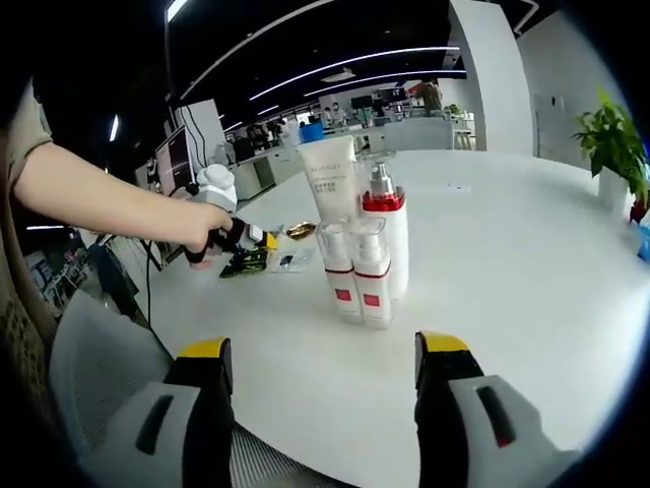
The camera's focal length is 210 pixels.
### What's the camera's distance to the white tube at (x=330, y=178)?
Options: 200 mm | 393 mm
200 mm

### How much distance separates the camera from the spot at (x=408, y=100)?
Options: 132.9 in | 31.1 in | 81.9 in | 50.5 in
132.9 in

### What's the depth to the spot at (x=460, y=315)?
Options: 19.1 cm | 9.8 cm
19.1 cm

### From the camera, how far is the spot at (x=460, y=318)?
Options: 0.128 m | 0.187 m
0.187 m

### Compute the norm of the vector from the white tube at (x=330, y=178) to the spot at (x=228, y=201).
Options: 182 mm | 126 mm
182 mm

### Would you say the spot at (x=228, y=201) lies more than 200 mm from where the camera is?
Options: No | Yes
Yes

